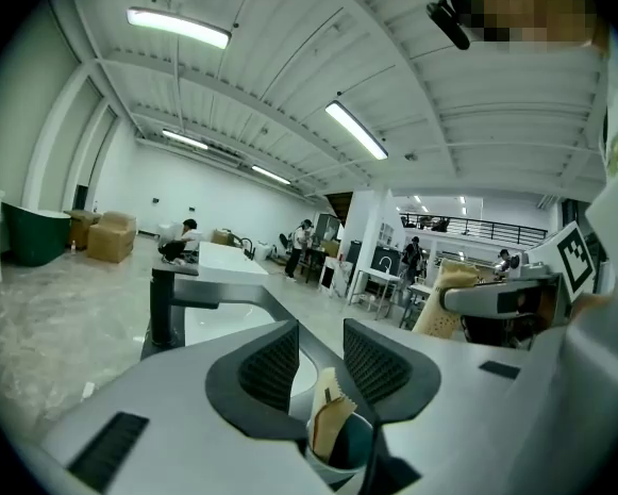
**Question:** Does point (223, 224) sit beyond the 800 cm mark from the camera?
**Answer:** nope

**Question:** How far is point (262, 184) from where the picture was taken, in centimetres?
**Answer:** It's 498.3 cm away.

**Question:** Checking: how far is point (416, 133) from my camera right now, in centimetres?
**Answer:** 186.5 cm, roughly.

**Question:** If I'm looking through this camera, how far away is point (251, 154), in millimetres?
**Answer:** Approximately 3853 mm.

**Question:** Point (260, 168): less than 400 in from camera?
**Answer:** yep

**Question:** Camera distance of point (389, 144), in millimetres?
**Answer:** Looks like 2377 mm.

